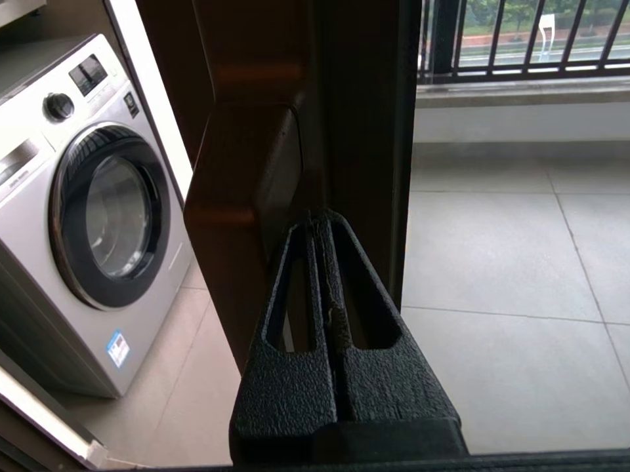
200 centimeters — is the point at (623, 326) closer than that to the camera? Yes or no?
yes
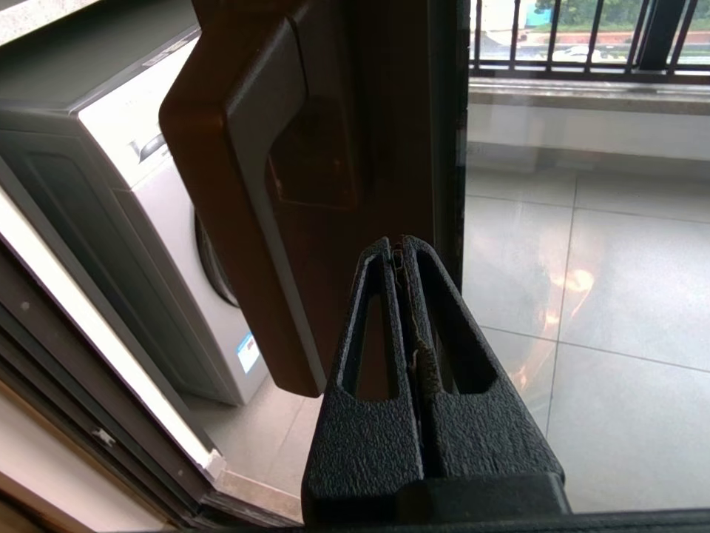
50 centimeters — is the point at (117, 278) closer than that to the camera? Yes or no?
no
